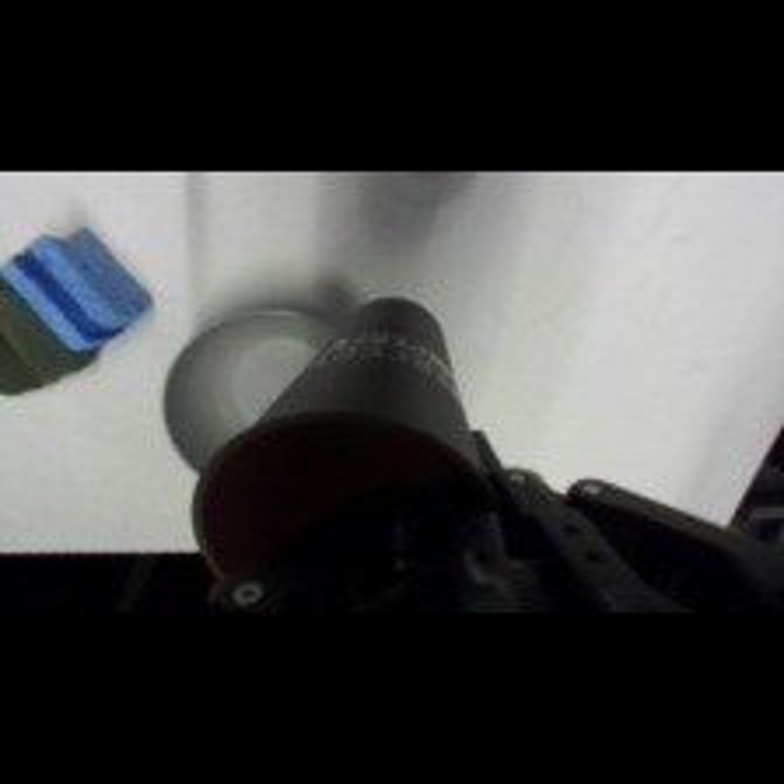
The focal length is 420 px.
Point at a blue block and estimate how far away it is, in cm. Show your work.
Location: (75, 285)
Endpoints: (44, 316), (111, 255)
Size in the image = sqrt((111 - 44)^2 + (316 - 255)^2) = 91 px
Actual size ≈ 6.7 cm
Distance = focal length * actual size / size in the image = 420 * 6.7 / 91 = 30.9 cm
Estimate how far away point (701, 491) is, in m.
0.52
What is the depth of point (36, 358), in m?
0.34
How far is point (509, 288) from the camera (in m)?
0.38
